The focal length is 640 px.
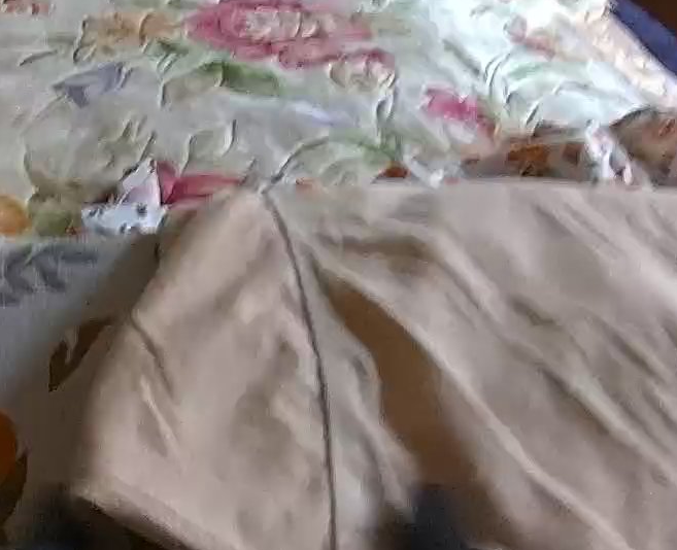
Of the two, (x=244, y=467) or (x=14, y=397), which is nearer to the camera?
(x=244, y=467)

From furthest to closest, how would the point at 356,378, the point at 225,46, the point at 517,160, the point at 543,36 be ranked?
the point at 543,36 → the point at 225,46 → the point at 517,160 → the point at 356,378

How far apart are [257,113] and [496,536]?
625 millimetres

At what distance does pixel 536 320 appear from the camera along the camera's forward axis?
0.148 metres

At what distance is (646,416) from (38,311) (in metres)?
0.149

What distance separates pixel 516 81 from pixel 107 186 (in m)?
0.574

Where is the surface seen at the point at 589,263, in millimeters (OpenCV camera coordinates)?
(71, -5, 170)

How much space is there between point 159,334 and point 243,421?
2.5cm

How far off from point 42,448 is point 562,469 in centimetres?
10.8

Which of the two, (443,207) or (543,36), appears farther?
(543,36)

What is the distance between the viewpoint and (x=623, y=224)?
19.1 cm

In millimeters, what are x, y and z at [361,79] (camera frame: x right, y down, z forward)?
(32, -241, 766)

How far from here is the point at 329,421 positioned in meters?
0.115

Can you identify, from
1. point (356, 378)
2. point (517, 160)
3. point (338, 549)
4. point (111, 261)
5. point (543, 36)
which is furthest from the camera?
point (543, 36)

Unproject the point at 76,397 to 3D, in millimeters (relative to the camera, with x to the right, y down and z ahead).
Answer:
(-57, 26, 131)

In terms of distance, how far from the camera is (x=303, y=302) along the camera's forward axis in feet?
0.448

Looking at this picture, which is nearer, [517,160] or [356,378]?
[356,378]

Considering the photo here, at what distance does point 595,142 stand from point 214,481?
2.034 feet

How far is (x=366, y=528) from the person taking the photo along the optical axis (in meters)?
0.098

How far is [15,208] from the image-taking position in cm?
51.1

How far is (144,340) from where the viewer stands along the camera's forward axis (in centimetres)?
11.8

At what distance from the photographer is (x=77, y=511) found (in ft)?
0.298

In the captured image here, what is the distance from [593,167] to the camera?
58.8cm
